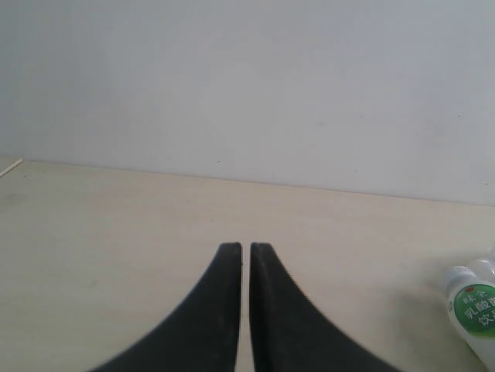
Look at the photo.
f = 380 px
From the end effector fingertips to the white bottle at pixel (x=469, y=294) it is 353 millimeters.
